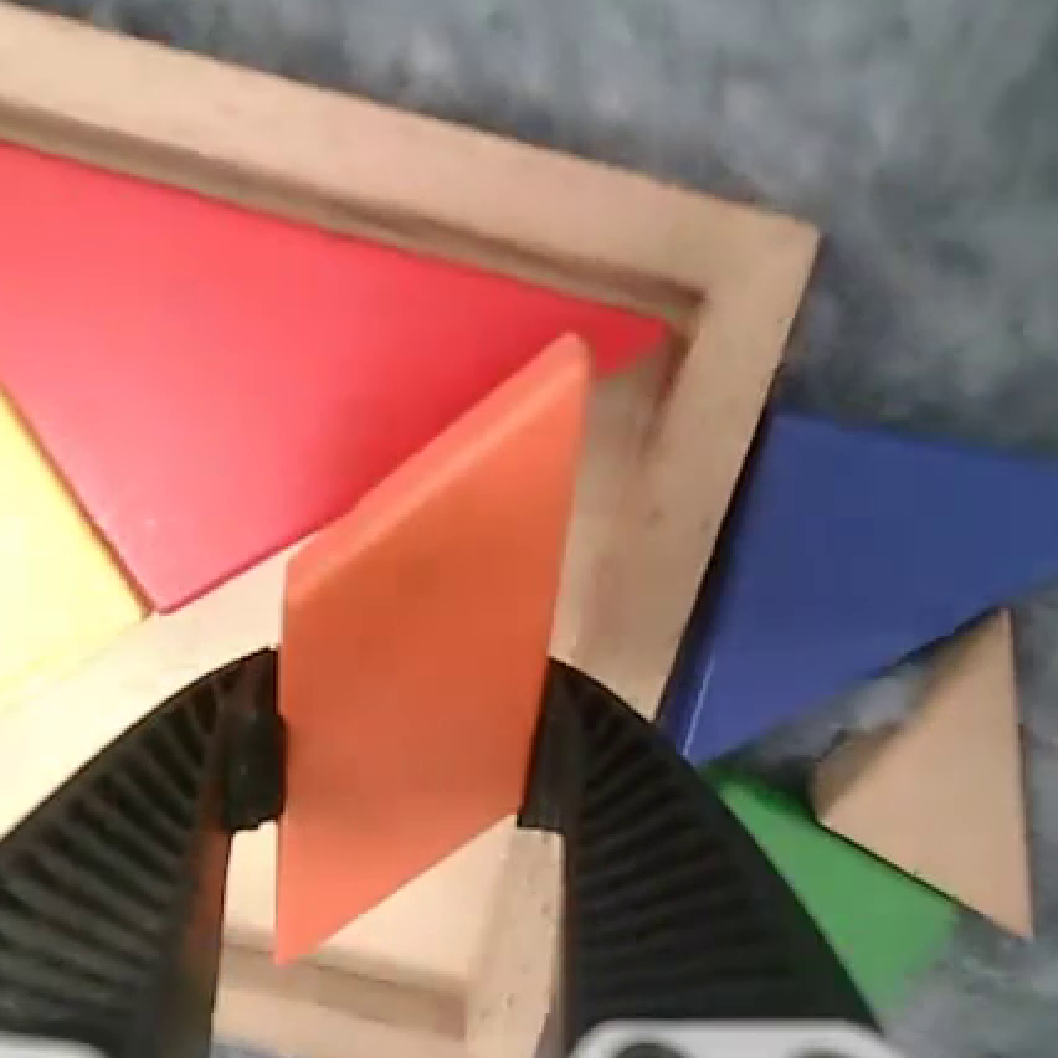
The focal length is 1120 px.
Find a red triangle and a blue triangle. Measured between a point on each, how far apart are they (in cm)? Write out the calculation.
Red triangle: pixel (227, 343), depth: about 12.5 cm
Blue triangle: pixel (870, 555), depth: about 13.1 cm
Offset in the image plane: about 7.8 cm
Depth offset = 13.1 - 12.5 = 0.6 cm
Distance = sqrt(offset in the image plane^2 + depth offset^2) = sqrt(7.8^2 + 0.6^2) = 7.8 cm
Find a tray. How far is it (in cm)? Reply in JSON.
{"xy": [726, 443], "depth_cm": 12.7}
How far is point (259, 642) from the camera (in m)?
0.142
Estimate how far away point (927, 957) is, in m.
0.145
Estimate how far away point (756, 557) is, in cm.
13.2
